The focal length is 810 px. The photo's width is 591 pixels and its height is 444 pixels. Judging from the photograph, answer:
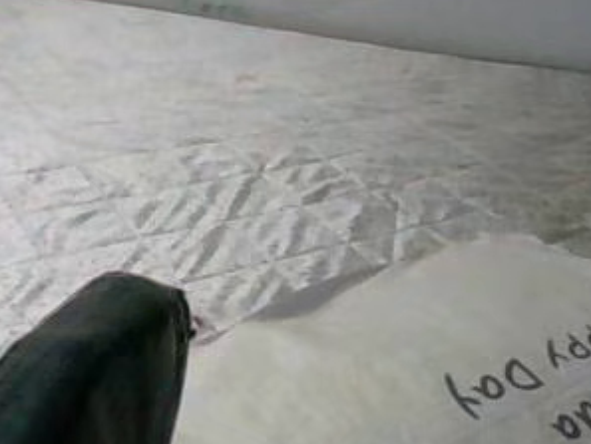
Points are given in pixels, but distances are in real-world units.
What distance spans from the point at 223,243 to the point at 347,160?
0.236 metres

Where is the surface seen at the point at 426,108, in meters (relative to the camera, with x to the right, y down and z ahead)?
(0.188, -0.161, 1.156)

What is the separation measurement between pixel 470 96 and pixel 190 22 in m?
0.505

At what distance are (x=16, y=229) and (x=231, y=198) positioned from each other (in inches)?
8.63

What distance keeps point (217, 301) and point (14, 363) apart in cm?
68.7

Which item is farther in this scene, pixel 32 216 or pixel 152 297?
pixel 32 216

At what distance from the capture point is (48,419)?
0.069 metres

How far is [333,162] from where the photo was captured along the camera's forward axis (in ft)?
3.297

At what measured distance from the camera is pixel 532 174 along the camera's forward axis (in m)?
0.995

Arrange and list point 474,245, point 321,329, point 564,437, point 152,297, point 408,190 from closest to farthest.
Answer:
point 152,297, point 564,437, point 321,329, point 474,245, point 408,190

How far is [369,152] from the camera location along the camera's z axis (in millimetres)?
1031

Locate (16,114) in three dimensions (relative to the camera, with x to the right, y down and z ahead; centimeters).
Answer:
(-34.3, -13.3, 107.5)

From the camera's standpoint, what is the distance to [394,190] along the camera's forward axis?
952 mm

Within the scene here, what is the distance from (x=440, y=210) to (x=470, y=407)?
52.1cm

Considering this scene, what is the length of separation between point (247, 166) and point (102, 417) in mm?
914

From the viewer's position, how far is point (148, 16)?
4.695 feet

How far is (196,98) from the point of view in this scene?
1146mm

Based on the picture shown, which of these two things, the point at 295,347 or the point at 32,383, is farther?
the point at 295,347

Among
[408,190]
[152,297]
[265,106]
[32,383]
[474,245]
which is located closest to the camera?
[32,383]

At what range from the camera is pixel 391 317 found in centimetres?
49.4

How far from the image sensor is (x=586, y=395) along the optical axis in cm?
42.8

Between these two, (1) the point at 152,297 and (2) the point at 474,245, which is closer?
(1) the point at 152,297

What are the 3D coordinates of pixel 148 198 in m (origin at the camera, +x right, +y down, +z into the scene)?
(-0.156, -0.025, 0.913)
